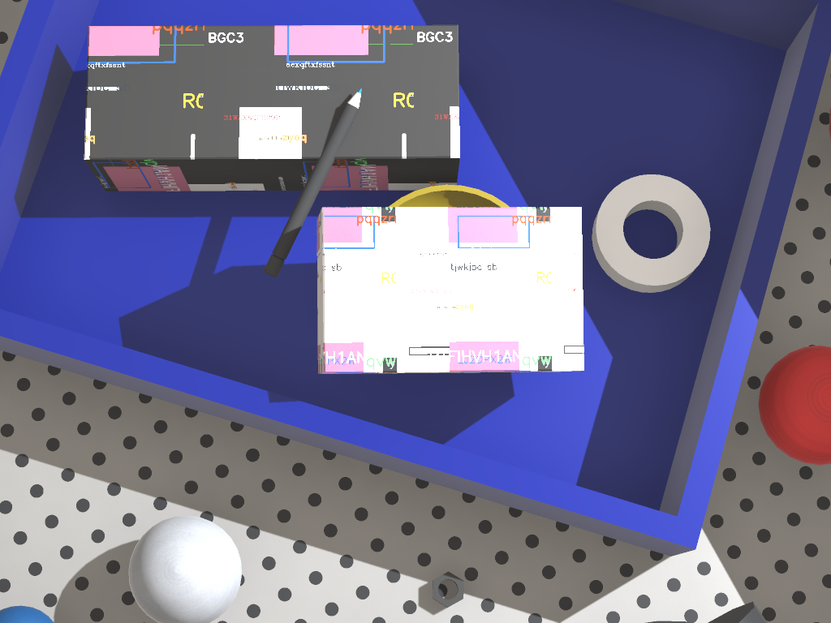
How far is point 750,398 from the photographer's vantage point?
88.3cm

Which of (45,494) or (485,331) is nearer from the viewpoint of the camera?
(485,331)

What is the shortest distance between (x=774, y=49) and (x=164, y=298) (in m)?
0.36

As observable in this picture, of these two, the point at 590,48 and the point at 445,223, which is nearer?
the point at 445,223

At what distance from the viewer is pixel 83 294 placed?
2.915 feet

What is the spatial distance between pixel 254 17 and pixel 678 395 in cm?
31.3

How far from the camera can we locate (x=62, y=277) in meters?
0.89

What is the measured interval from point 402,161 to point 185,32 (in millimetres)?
131

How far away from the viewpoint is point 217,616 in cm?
82.7

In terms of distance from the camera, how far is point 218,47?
2.786 feet

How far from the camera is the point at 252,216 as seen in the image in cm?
89.7

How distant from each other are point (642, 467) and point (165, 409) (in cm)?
25.6

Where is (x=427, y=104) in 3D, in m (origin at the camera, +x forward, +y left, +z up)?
(0.844, -0.006, 0.106)

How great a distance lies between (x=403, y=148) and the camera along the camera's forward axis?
0.84 meters

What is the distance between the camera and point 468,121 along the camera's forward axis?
908 mm

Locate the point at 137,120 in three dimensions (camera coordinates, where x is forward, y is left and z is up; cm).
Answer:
(84.1, 14.2, 9.8)

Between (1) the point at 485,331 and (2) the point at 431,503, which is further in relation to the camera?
(2) the point at 431,503
